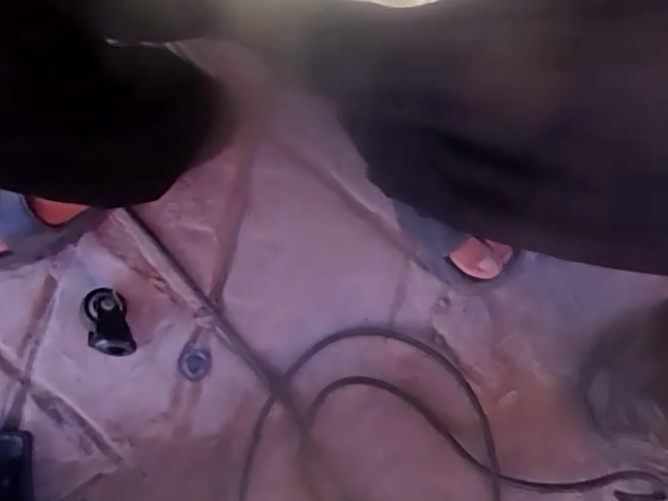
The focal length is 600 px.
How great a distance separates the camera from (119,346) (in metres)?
0.528

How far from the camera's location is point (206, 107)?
1.816 ft

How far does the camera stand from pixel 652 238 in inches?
11.54

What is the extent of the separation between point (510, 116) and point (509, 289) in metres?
0.275

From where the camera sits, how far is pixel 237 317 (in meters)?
0.571

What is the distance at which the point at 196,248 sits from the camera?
58.2 centimetres

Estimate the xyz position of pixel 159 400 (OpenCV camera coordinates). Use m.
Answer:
(-0.159, 0.137, 0.546)

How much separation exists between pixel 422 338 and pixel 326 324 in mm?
93

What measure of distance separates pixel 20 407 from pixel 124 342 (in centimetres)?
11.4

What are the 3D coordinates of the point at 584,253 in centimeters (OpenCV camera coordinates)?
(13.9, 0.2, 33.3)

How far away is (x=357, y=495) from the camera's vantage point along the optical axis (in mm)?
516

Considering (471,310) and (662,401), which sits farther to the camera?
(471,310)

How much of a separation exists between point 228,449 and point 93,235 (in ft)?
0.787

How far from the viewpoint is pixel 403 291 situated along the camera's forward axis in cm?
59.1

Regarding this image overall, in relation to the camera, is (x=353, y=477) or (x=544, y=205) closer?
(x=544, y=205)

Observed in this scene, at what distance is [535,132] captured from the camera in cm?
34.3

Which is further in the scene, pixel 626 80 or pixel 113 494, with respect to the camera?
pixel 113 494

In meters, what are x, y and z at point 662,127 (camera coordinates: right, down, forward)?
(0.159, -0.060, 0.291)

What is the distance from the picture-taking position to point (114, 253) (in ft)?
1.895

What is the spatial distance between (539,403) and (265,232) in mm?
306

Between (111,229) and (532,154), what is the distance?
0.405 metres

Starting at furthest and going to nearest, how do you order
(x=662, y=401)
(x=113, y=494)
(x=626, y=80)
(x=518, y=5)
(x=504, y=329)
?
(x=504, y=329)
(x=113, y=494)
(x=662, y=401)
(x=518, y=5)
(x=626, y=80)

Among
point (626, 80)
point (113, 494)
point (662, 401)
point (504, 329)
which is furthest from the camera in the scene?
point (504, 329)
